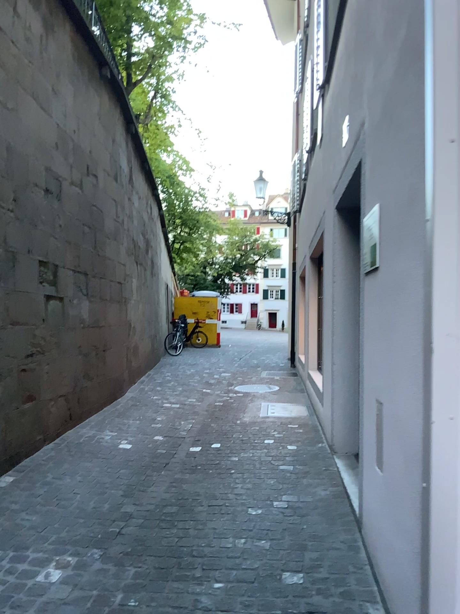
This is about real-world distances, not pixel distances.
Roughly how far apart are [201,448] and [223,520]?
4.79ft

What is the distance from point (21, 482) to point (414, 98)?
3.38m

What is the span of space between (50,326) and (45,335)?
15 cm

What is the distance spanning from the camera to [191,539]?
9.02ft

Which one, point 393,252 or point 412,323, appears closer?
point 412,323

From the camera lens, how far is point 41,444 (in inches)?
170

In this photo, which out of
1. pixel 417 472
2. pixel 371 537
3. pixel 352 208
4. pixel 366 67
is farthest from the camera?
pixel 352 208

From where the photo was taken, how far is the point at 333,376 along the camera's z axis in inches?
177

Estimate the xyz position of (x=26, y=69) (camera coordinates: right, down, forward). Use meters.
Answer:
(-1.73, -1.97, 4.33)

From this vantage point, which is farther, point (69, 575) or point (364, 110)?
point (364, 110)

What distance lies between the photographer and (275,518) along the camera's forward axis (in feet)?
9.84

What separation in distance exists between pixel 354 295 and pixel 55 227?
2.95 metres

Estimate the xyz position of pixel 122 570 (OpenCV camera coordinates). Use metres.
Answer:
(-0.52, 1.31, 2.46)

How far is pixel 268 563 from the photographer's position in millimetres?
2484

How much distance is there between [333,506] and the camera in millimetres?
3152

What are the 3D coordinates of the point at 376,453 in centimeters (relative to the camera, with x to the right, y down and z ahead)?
(67, 69, 230)

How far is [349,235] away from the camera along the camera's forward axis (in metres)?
4.03

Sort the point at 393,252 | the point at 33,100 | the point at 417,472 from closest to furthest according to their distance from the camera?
the point at 417,472 < the point at 393,252 < the point at 33,100

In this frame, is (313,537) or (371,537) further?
(313,537)

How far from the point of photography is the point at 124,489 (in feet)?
11.4

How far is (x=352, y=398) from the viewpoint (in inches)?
162

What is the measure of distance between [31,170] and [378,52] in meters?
3.22

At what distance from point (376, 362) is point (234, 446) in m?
2.46
